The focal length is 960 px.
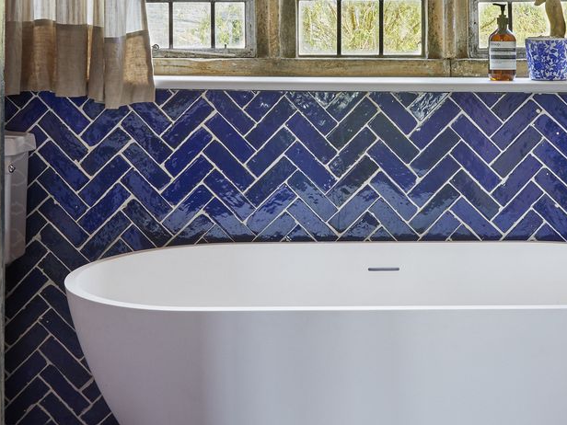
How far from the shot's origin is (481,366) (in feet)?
6.97

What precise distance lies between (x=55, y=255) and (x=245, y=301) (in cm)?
64

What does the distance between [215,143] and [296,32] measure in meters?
0.63

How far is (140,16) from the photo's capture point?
3.07 meters

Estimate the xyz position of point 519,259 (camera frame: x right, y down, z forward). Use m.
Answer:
(0.75, 0.15, 2.98)

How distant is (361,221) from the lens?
10.2 ft

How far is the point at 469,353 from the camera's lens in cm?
212

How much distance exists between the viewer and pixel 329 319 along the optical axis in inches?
84.8

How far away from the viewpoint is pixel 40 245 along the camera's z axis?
10.4 ft

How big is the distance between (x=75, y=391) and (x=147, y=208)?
25.4 inches

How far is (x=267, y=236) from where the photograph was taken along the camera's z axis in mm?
3123

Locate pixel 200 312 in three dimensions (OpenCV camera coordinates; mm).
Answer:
(-185, 225, 2190)

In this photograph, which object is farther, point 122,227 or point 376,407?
point 122,227

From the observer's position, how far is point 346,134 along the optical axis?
3.09m

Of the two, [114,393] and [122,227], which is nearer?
[114,393]

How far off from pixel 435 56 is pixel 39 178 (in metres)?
1.41

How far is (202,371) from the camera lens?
2207 mm

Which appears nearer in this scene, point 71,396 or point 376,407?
point 376,407

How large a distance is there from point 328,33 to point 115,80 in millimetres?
864

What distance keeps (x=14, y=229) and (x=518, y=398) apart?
1.57 metres

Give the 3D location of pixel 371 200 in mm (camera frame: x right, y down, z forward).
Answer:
(284, -40, 3094)
